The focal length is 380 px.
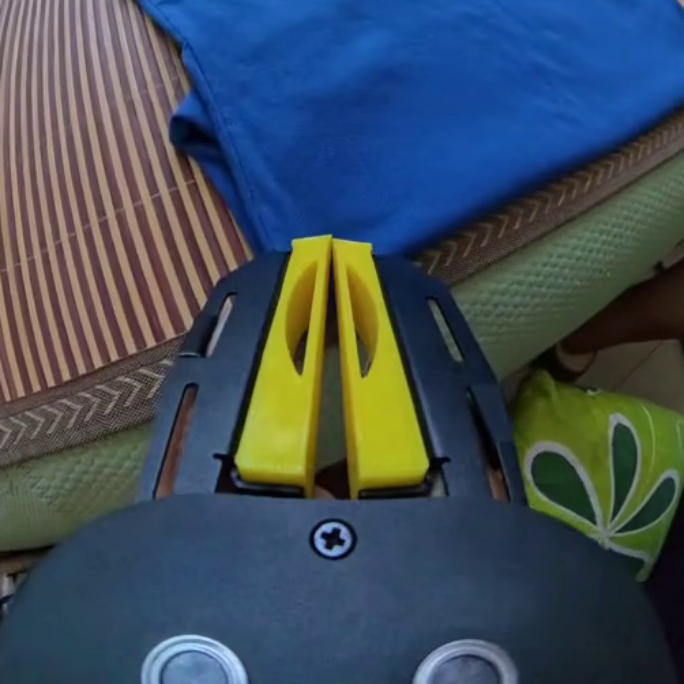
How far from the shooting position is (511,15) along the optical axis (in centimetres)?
24.9

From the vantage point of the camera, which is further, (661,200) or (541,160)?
(661,200)

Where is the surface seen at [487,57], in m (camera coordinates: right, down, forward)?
(0.126, -0.226, 0.244)

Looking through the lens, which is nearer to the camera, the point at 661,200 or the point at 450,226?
the point at 450,226

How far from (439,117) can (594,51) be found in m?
0.215

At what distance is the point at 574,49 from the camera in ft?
0.825

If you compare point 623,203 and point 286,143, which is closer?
point 286,143

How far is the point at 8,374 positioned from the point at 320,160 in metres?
0.262

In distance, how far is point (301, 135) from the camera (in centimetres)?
21.7

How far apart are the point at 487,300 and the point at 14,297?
1.099 ft

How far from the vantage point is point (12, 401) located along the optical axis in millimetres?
199

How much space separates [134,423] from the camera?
0.208 metres

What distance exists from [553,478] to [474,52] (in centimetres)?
44.0

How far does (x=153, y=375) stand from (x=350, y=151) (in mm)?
186

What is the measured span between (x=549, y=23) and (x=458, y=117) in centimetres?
18.3

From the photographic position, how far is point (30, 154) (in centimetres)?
22.1

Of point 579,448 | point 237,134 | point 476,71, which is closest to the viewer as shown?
point 237,134

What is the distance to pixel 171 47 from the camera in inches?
9.13

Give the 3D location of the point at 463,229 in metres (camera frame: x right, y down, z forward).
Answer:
(0.079, -0.069, 0.232)

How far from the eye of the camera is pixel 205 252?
0.740 ft

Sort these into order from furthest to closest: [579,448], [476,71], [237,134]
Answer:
[579,448] > [476,71] > [237,134]

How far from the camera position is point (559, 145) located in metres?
0.237

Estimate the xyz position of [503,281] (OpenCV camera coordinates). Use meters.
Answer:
(0.113, -0.038, 0.252)
